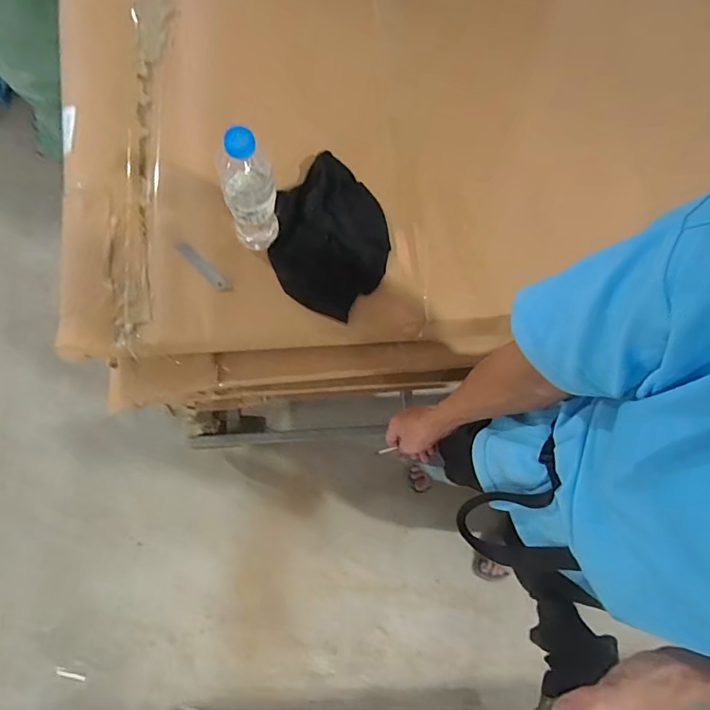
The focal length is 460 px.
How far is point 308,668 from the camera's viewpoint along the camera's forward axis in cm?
127.6

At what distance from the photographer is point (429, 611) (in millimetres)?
1310

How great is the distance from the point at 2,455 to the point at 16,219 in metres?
0.75

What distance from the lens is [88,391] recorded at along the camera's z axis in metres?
1.35

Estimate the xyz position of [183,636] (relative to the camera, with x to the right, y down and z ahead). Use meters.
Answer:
(-0.475, 0.780, 1.261)

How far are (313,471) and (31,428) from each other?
2.768 feet

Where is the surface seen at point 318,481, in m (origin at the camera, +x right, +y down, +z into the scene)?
(-0.109, 0.376, 1.365)

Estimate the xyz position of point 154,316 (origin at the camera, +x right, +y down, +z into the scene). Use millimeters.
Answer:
(-295, -56, 673)

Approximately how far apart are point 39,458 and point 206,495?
0.51 metres

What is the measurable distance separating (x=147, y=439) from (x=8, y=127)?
3.867 ft

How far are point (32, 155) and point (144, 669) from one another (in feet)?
5.53

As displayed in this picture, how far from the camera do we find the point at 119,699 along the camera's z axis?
122.0 cm

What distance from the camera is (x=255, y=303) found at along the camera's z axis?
666 millimetres

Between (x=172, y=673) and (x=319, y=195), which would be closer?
(x=319, y=195)

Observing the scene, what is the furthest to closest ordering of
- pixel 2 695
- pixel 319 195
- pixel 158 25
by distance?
1. pixel 2 695
2. pixel 158 25
3. pixel 319 195

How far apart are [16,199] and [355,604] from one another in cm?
168.9

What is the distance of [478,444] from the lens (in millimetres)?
592

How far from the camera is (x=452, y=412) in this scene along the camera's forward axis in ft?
1.98

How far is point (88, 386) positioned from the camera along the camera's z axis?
1.35m

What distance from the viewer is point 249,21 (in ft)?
2.77

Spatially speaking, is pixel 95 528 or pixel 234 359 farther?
pixel 95 528

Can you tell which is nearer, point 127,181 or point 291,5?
point 127,181

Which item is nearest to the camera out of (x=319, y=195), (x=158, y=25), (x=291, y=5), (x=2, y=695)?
(x=319, y=195)
